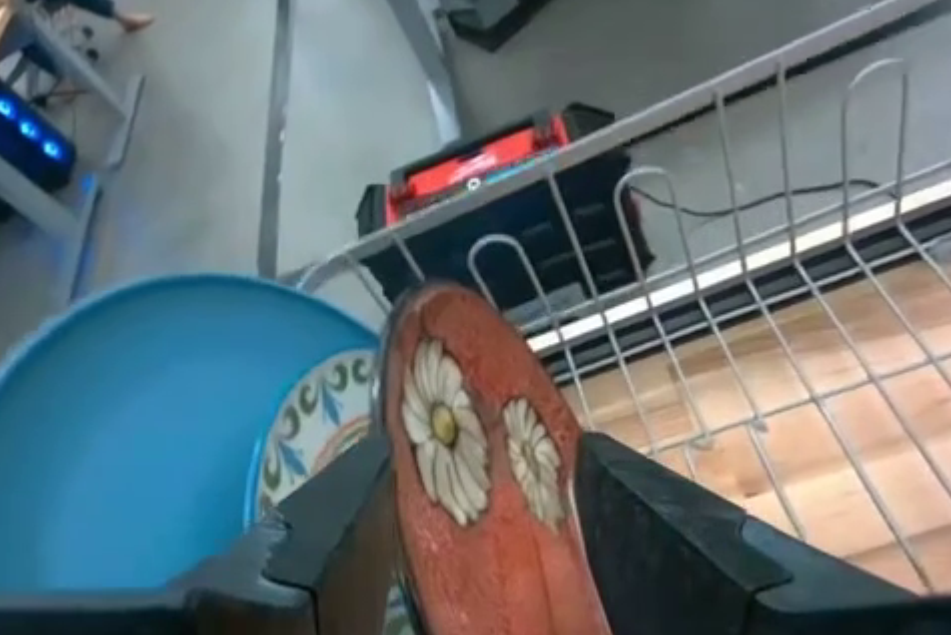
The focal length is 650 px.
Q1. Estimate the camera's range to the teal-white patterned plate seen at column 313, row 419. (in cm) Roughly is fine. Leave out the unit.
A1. 25

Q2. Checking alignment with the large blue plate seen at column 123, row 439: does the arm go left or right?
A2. left

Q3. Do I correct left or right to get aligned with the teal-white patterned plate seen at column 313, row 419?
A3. left

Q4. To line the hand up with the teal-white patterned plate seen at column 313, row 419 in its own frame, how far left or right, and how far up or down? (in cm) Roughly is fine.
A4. left 5 / down 6

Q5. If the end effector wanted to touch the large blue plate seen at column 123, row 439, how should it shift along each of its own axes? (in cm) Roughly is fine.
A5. left 11 / down 5 / forward 9

